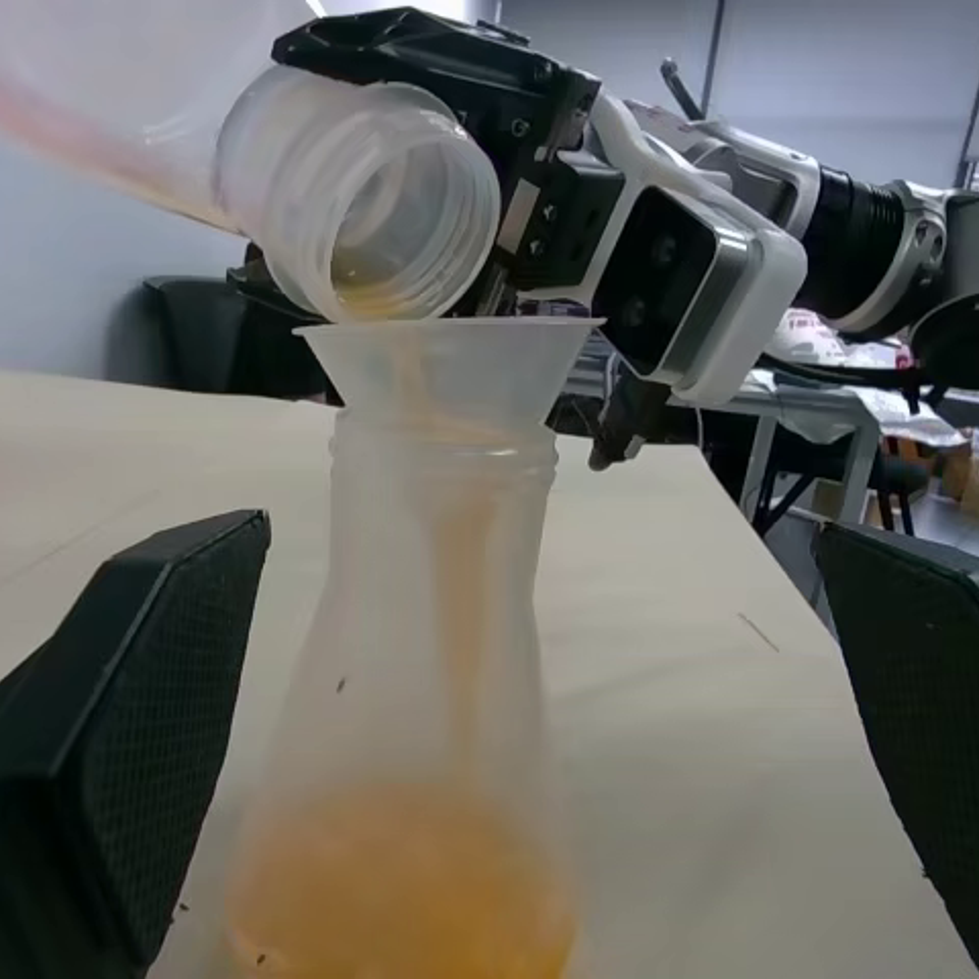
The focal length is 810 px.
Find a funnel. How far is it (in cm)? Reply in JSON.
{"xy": [482, 372], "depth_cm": 12.6}
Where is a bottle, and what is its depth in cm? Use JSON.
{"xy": [343, 168], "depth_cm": 13.9}
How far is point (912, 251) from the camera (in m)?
0.285
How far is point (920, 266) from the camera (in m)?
0.287
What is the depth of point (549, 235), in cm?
18.5
